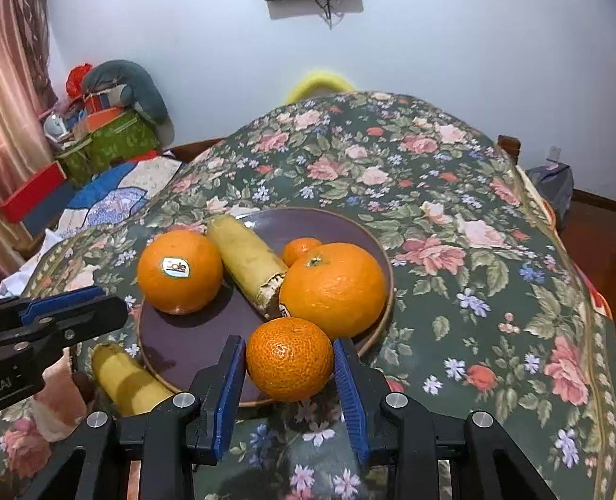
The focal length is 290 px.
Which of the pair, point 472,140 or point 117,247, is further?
point 472,140

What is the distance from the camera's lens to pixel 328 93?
4.051ft

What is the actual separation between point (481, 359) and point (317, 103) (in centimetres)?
51.6

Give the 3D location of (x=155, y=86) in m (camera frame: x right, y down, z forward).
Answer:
(-0.831, -0.951, 1.310)

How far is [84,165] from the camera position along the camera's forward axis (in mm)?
1209

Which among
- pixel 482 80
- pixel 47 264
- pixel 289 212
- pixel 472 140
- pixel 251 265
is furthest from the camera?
pixel 482 80

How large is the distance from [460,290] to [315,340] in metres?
0.15

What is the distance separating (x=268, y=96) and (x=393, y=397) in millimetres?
1488

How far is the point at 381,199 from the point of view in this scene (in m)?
0.33

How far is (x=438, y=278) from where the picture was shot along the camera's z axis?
21.0cm

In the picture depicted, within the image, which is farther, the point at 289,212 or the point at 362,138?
the point at 362,138

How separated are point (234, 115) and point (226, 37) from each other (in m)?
0.44

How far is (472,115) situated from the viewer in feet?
3.76

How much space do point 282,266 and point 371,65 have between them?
4.240 ft

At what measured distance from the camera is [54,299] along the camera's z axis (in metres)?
0.12

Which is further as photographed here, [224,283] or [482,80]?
[482,80]

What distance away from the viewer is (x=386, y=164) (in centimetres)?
40.1

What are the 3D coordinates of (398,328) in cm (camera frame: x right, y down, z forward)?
(6.0, 5.0, 18.1)

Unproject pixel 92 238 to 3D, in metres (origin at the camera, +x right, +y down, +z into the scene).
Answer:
(-0.295, -0.022, 0.326)

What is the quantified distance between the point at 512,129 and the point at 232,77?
1415mm

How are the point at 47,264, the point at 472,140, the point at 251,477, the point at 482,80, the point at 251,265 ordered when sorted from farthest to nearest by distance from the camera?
the point at 482,80
the point at 472,140
the point at 47,264
the point at 251,265
the point at 251,477

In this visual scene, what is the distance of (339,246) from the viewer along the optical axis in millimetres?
172

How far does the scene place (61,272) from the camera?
30.9 centimetres
